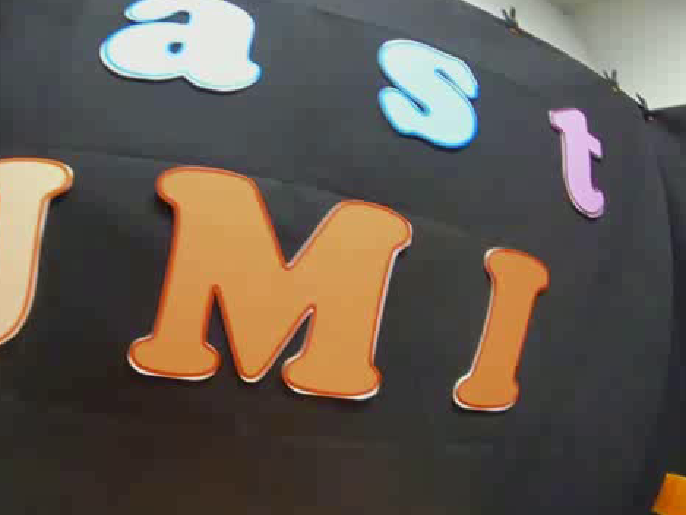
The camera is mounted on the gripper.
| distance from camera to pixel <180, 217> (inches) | 24.0 |
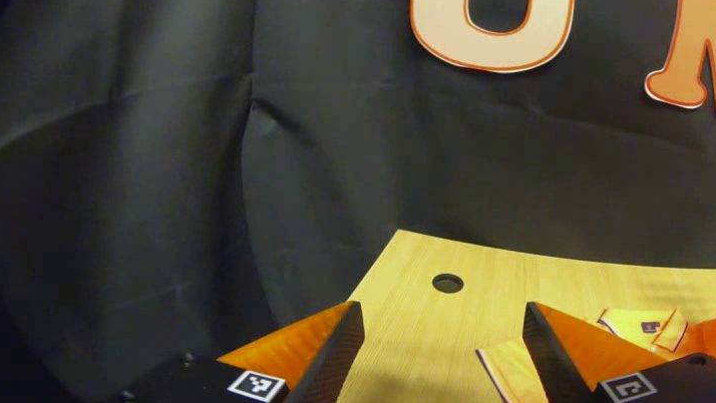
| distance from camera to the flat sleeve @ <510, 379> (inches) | 12.9 |
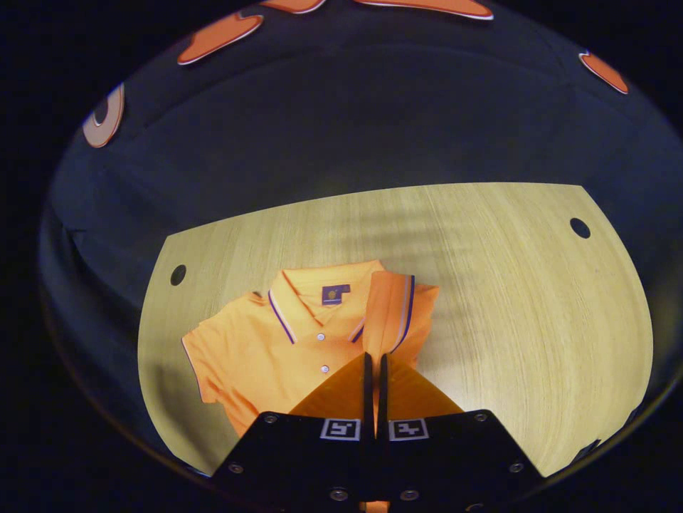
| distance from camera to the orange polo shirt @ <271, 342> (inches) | 10.8 |
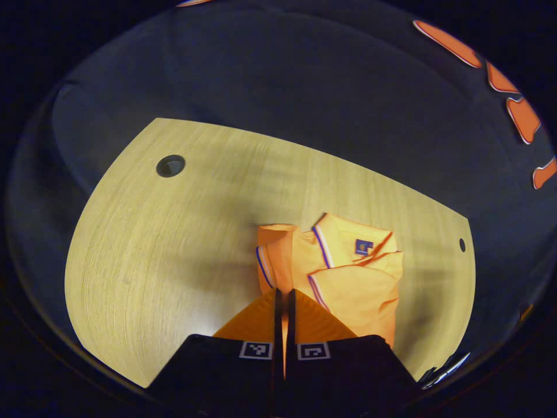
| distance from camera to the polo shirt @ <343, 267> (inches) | 10.5 |
